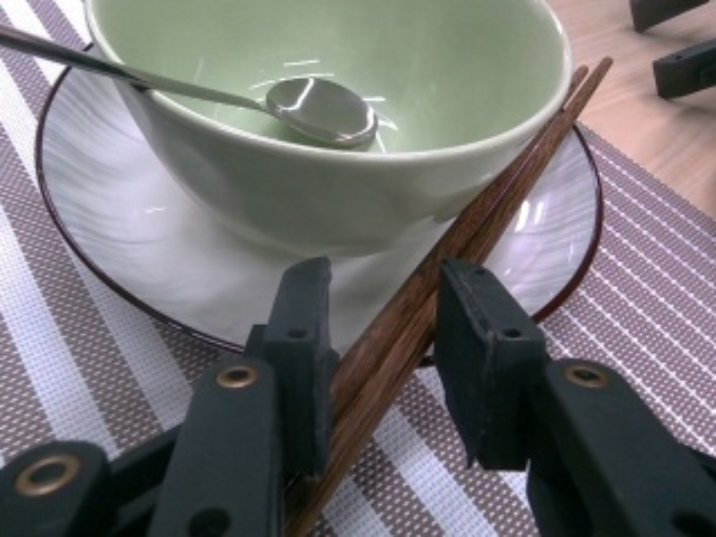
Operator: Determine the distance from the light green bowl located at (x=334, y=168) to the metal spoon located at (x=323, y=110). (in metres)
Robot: 0.087
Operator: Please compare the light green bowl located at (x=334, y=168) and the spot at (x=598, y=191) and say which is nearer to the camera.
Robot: light green bowl located at (x=334, y=168)
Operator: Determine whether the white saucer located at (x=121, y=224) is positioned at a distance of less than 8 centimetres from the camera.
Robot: No.
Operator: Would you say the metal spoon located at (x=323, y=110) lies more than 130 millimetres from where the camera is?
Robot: Yes.
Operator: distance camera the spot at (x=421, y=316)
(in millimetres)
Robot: 100
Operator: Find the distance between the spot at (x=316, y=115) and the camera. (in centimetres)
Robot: 16.8
